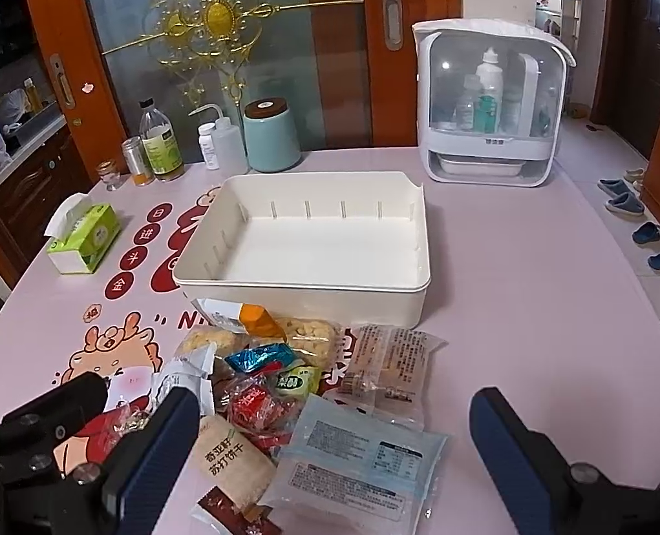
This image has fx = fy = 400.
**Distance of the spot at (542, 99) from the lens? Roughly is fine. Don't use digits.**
twenty-two inches

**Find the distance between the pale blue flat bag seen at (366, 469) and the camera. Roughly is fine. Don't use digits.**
thirteen inches

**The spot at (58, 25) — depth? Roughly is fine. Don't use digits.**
twenty-five inches

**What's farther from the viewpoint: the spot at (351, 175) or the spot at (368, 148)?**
the spot at (368, 148)

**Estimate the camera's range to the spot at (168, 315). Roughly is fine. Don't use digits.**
twenty-one inches

